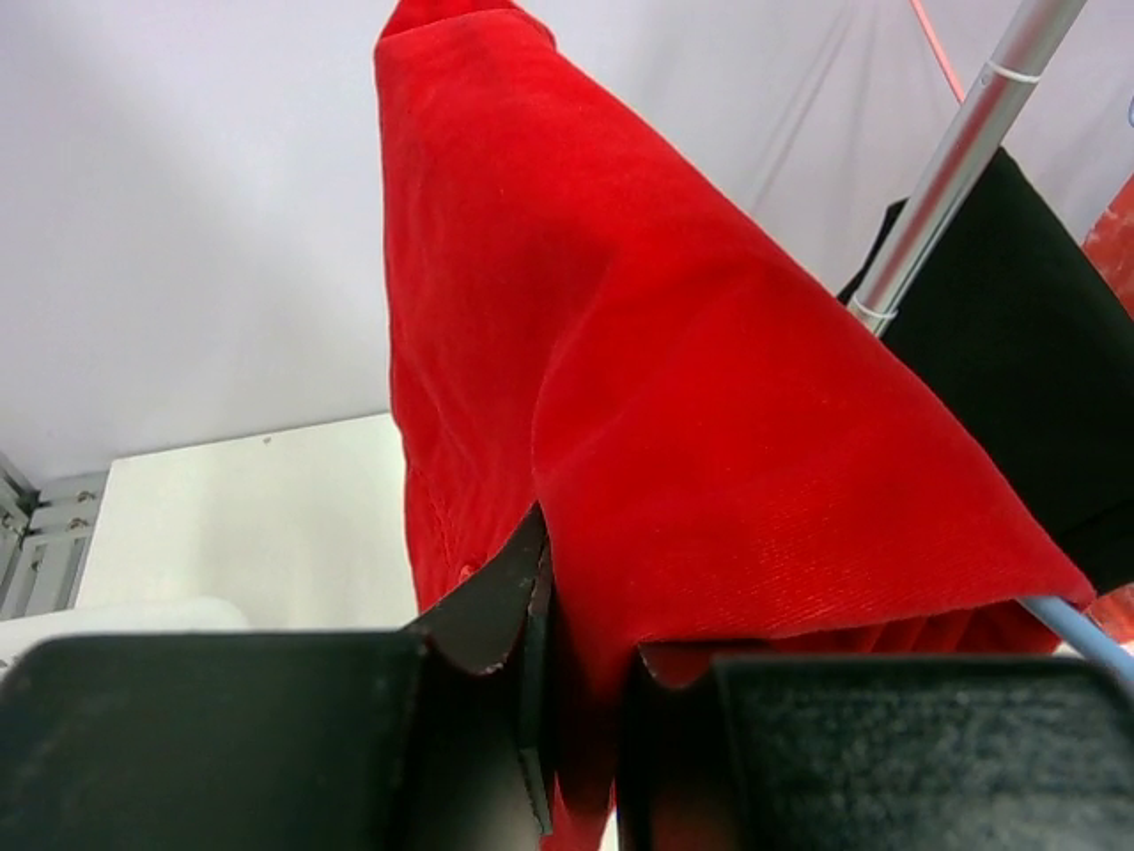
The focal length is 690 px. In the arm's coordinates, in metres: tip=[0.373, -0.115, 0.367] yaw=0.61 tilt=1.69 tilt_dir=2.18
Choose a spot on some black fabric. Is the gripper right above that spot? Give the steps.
Black fabric: pixel (1010, 323)
Going straight down, the gripper lands at: (580, 515)
Offset right in the picture ≈ 0.245 m
Offset up in the picture ≈ 0.232 m
Picture right, in the arm's axes = (cos(yaw), sin(yaw)) = (cos(0.61), sin(0.61)) = (0.820, 0.573)
Picture up, in the arm's axes = (-sin(yaw), cos(yaw)) = (-0.573, 0.820)
Move = offset right × picture right + offset up × picture up = 0.245 × (0.820, 0.573) + 0.232 × (-0.573, 0.820) = (0.068, 0.331) m
New position = tip + move = (0.373, -0.115) + (0.068, 0.331) = (0.441, 0.216) m
Distance to move = √(0.068² + 0.331²) = 0.338 m
Lined up (within 0.02 m)? 0.338 ≥ 0.02, so no
